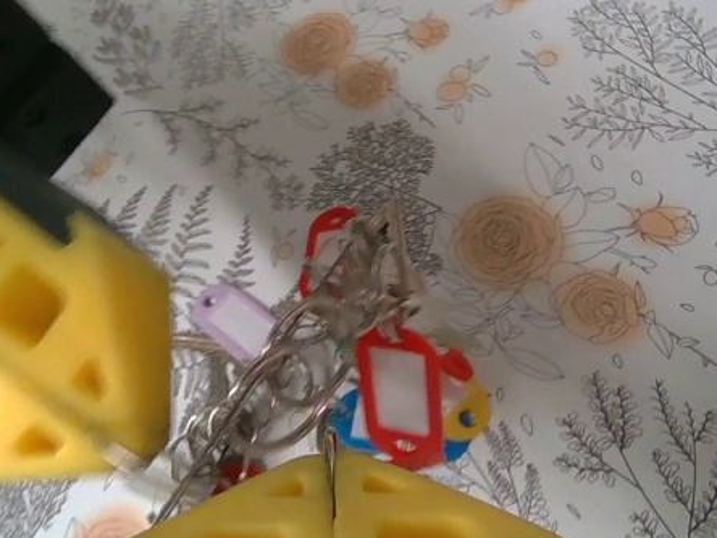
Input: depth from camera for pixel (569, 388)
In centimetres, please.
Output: Depth: 21.8 cm.
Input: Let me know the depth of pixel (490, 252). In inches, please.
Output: Approximately 9.7 in.
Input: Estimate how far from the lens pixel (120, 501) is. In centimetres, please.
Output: The camera is 24.4 cm from pixel (120, 501).
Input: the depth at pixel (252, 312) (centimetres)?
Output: Somewhere near 26.1 cm.
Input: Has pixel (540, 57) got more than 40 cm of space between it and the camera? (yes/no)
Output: No
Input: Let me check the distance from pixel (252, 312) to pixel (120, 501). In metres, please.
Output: About 0.090 m, straight-line.
